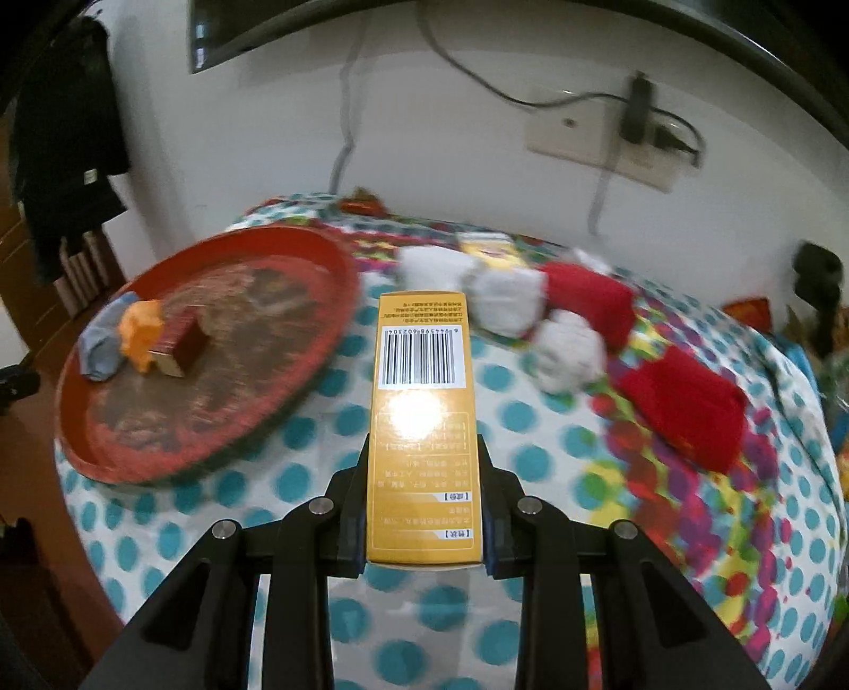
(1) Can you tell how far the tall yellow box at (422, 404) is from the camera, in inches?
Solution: 3.6 inches.
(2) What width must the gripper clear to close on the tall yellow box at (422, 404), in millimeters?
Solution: 29 millimeters.
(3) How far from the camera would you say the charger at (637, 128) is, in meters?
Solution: 0.197 meters.
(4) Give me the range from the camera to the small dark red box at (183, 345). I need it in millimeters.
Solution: 214 millimeters.
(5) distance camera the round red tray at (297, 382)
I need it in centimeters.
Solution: 16.7 centimeters.
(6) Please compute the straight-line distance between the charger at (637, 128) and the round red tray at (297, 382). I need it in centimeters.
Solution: 35.2 centimeters.
